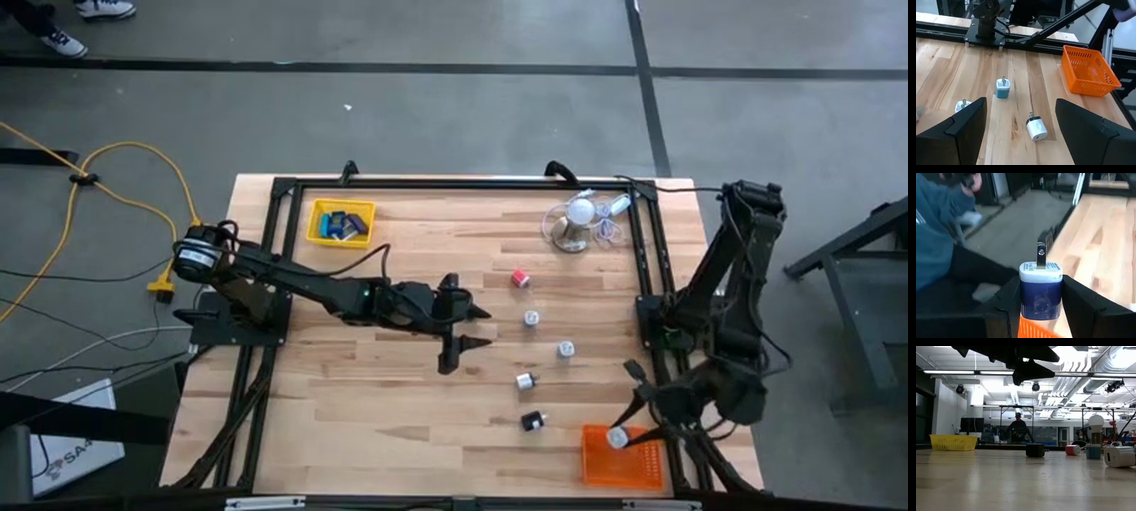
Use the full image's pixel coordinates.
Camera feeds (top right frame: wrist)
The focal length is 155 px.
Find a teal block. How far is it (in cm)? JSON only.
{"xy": [1003, 88], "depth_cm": 33.5}
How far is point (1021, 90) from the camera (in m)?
0.383
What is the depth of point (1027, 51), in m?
0.518
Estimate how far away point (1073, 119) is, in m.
0.084
